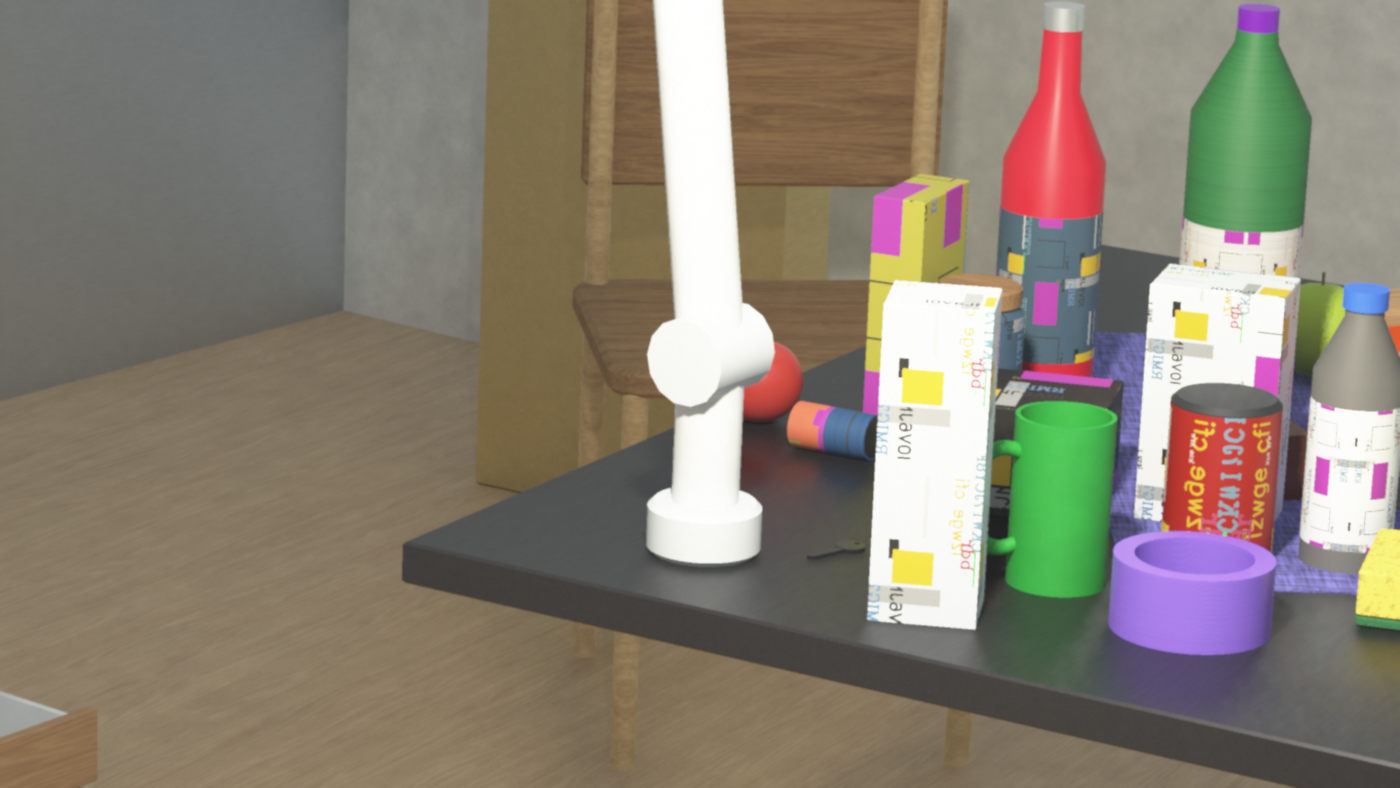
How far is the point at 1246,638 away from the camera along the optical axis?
8.760 feet

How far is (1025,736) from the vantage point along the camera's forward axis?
16.164 ft

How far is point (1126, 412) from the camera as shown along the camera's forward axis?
3.19 meters

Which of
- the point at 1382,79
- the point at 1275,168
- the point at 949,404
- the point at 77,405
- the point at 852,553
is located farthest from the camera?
the point at 77,405

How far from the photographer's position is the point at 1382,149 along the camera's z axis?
550.9 centimetres

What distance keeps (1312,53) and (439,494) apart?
4.242 ft

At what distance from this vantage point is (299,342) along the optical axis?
647.0cm

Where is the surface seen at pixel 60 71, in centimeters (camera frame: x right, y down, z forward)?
(-90.4, -45.6, 606.6)

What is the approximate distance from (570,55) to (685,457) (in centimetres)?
282.6

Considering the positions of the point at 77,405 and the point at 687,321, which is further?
the point at 77,405

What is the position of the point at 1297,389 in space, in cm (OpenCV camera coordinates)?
(45.6, -0.3, 327.1)

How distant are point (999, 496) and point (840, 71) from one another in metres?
2.12

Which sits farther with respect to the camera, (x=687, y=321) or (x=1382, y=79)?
(x=1382, y=79)

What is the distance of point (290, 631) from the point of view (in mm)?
5181

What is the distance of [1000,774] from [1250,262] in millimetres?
1787

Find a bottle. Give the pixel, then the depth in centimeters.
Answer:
(1352, 437), 280.6 centimeters

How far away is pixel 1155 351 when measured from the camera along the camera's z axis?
289.6 centimetres

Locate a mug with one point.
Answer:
(1058, 498)

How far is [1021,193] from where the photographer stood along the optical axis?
3.13 m
